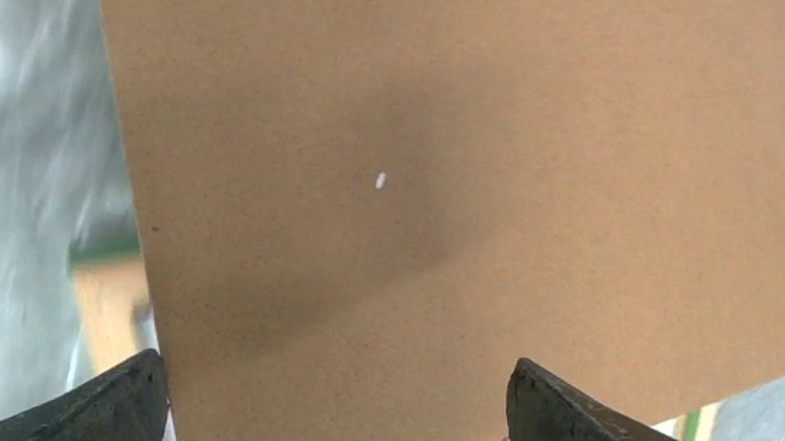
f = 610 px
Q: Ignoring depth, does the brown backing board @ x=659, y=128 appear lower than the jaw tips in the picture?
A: no
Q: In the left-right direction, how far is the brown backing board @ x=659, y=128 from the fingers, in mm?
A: right: 103 millimeters
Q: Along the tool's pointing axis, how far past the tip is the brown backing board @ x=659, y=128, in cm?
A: ~9.2 centimeters
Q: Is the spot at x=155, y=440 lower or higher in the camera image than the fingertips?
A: lower
